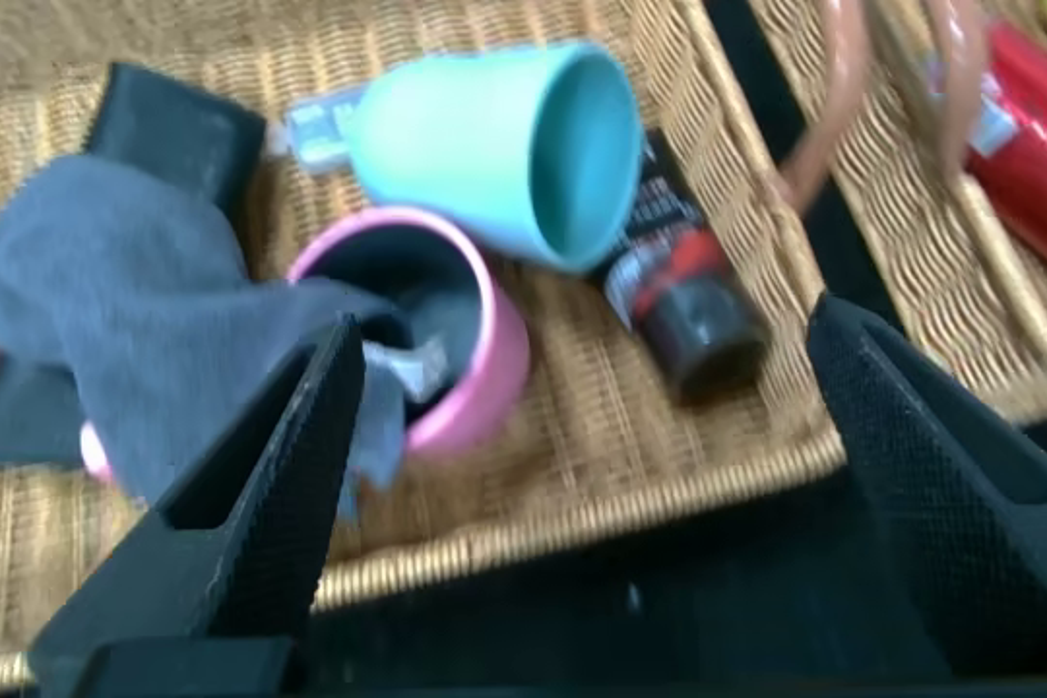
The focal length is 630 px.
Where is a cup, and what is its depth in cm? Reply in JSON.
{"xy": [493, 136], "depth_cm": 20.6}
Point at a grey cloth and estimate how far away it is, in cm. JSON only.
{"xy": [109, 291], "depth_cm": 18.2}
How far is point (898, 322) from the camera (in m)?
0.279
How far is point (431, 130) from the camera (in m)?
0.221
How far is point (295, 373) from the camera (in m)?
0.103
